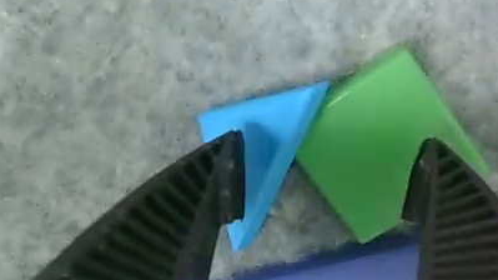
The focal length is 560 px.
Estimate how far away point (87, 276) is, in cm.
8.4
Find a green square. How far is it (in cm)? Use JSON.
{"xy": [373, 121], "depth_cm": 12.9}
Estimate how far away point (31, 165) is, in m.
0.139
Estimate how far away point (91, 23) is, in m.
0.134
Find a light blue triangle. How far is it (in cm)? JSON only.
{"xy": [273, 121], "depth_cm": 12.3}
